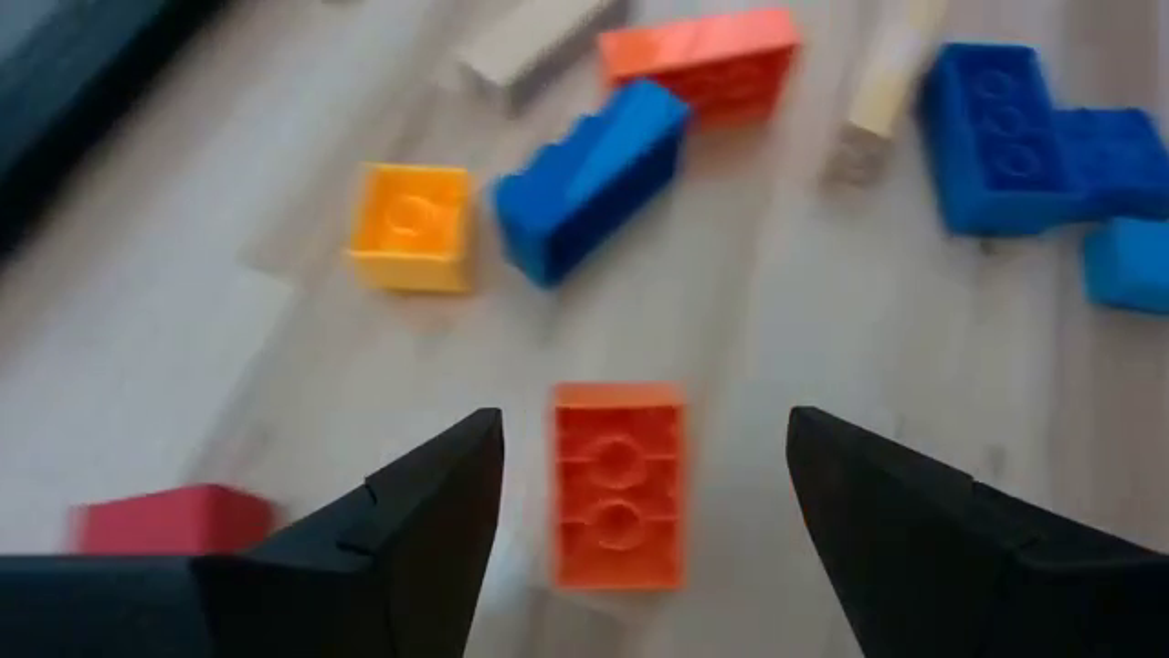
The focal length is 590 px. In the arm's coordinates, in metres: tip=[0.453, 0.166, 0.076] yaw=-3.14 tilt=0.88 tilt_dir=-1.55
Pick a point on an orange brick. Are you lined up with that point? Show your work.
Orange brick: pixel (620, 483)
Going straight down, the gripper lands at: (637, 488)
Error right in the picture ≈ -0.004 m
Error up in the picture ≈ 0.001 m
Picture right, in the arm's axes = (cos(yaw), sin(yaw)) = (cos(-3.14), sin(-3.14)) = (-1.000, -0.002)
Picture up, in the arm's axes = (-sin(yaw), cos(yaw)) = (0.002, -1.000)
Move = error right × picture right + error up × picture up = -0.004 × (-1.000, -0.002) + 0.001 × (0.002, -1.000) = (0.004, -0.001) m
New position = tip + move = (0.453, 0.166) + (0.004, -0.001) = (0.457, 0.165) m
Length of the move = √(0.004² + (-0.001)²) = 0.004 m
Lined up (within 0.02 m)? 0.004 < 0.02, so yes
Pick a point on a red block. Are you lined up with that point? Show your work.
Red block: pixel (174, 518)
Going straight down, the gripper lands at: (637, 488)
Error right in the picture ≈ -0.103 m
Error up in the picture ≈ -0.009 m
Picture right, in the arm's axes = (cos(yaw), sin(yaw)) = (cos(-3.14), sin(-3.14)) = (-1.000, -0.002)
Picture up, in the arm's axes = (-sin(yaw), cos(yaw)) = (0.002, -1.000)
Move = error right × picture right + error up × picture up = -0.103 × (-1.000, -0.002) + (-0.009) × (0.002, -1.000) = (0.103, 0.009) m
New position = tip + move = (0.453, 0.166) + (0.103, 0.009) = (0.556, 0.175) m
Length of the move = √(0.103² + 0.009²) = 0.103 m
Lined up (within 0.02 m)? 0.103 ≥ 0.02, so no
